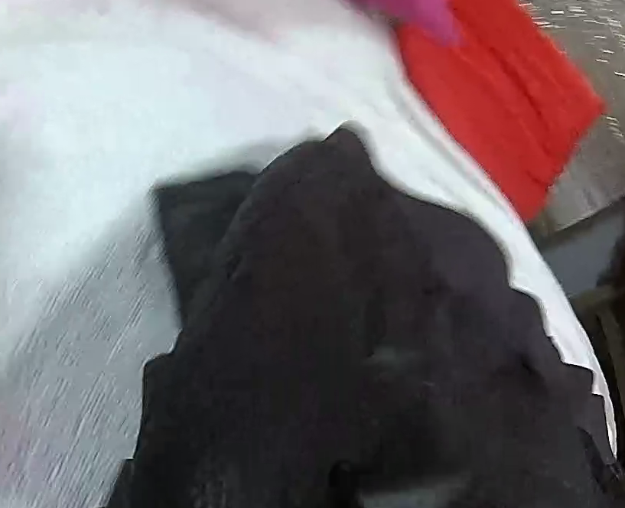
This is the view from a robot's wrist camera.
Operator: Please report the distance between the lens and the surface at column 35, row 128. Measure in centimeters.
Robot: roughly 16.6 centimeters
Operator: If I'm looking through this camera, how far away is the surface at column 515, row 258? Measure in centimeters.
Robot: roughly 54.6 centimeters
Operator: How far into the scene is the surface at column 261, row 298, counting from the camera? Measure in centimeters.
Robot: roughly 12.2 centimeters
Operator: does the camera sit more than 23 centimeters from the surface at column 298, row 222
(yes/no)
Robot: no
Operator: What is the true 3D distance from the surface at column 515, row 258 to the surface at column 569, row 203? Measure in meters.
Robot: roughly 0.567 meters
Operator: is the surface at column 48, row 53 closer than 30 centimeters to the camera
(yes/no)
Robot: yes
